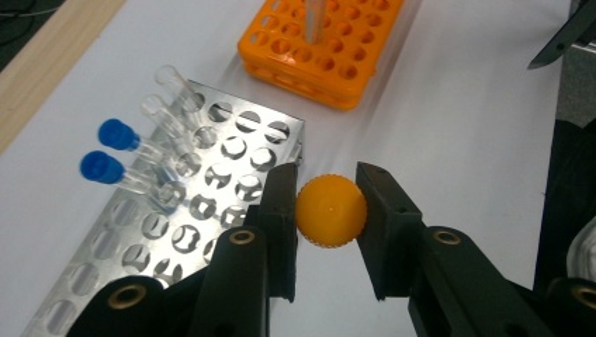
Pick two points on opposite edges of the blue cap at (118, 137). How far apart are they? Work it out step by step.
Physical size ≈ 1.7 cm
Edges: (118, 120), (118, 149)
Apparent size = 149 - 120 = 29 px
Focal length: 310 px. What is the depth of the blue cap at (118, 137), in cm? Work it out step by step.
Depth = focal length × physical size / apparent size = 310 × 1.7 / 29 = 18.2 cm
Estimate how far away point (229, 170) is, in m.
0.213
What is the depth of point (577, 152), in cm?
41.1
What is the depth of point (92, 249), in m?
0.196
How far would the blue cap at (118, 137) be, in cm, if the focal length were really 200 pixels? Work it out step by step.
Depth = focal length × physical size / apparent size = 200 × 1.7 / 29 = 11.7 cm
